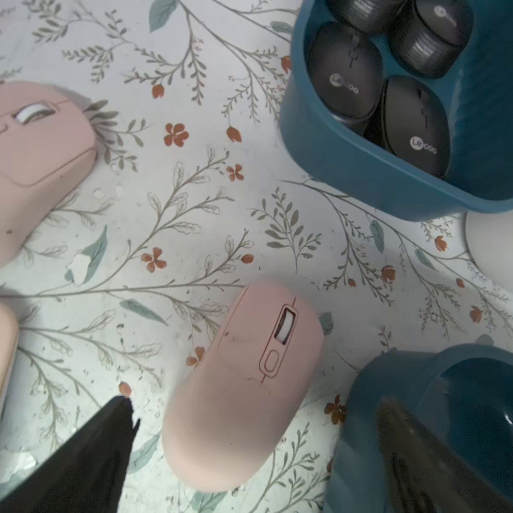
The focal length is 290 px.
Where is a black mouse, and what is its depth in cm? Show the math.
Position in the image: (408, 127)
Opposite edges: (379, 103), (449, 141)
Size in the image = √((449 - 379)² + (141 - 103)²) = 80 px
Physical size ≈ 5.6 cm
Depth = focal length × physical size / size in the image = 290 × 5.6 / 80 = 20.3 cm
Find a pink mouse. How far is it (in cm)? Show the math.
Position in the image: (234, 405)
Opposite edges: (200, 362), (290, 421)
Size in the image = √((290 - 200)² + (421 - 362)²) = 108 px
Physical size ≈ 5.5 cm
Depth = focal length × physical size / size in the image = 290 × 5.5 / 108 = 14.8 cm
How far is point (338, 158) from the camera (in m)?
0.167
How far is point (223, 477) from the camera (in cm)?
14.0
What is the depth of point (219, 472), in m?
0.139
